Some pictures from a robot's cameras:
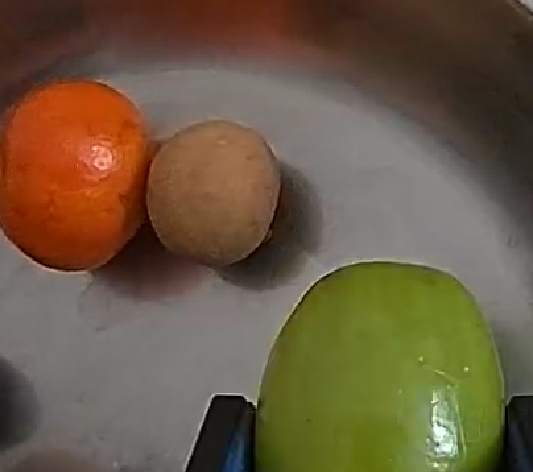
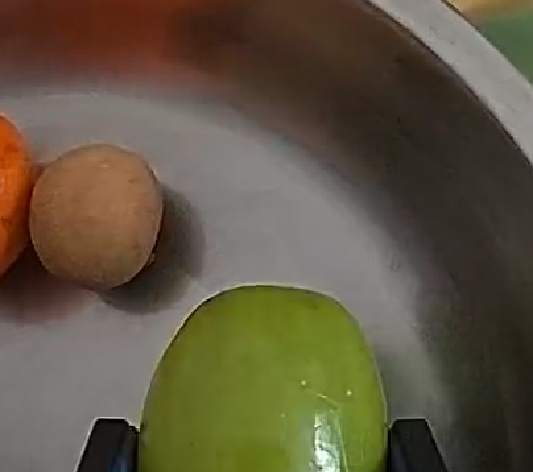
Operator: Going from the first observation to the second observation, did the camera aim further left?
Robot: No.
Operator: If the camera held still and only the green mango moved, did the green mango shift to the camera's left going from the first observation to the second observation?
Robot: Yes.
